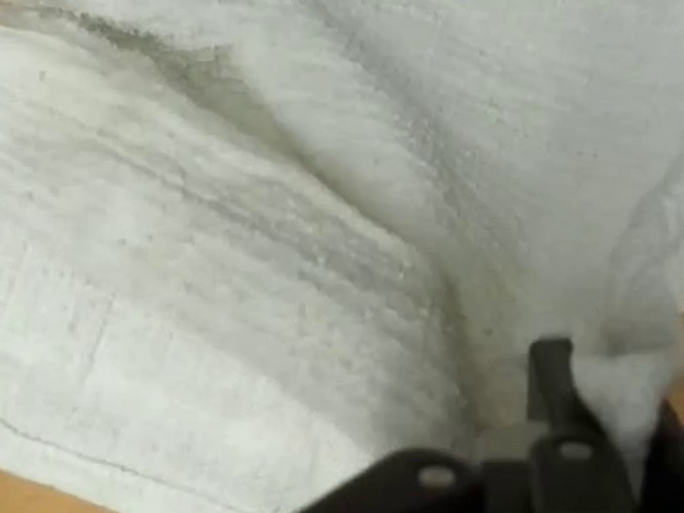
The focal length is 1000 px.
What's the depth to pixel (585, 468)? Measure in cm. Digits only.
12.2
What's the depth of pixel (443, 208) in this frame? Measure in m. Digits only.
0.273
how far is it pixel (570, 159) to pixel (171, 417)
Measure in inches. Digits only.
5.6
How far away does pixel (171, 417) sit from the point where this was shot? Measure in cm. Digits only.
30.5
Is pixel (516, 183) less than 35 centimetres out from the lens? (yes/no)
yes
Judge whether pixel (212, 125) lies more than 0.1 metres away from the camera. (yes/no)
yes
